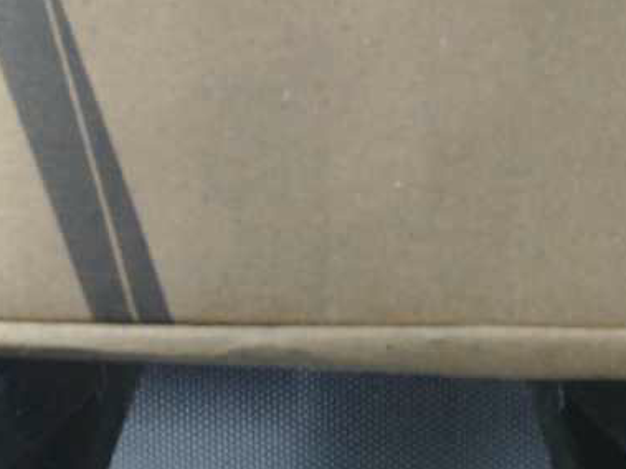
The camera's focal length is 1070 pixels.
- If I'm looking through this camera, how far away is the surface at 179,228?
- About 0.105 m.
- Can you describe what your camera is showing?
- It's a close-up of brown cardboard with dark slanted stripes on the left, above a blue-grey textured surface with dark shapes at both lower corners.
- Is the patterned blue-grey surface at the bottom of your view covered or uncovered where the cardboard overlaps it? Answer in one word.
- Covered
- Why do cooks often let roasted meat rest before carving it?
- So it keeps more of its juices.
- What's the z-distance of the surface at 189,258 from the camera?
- About 0.106 m.
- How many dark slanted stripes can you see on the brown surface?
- I can see two dark stripes side by side, with a thin pale gap between them.
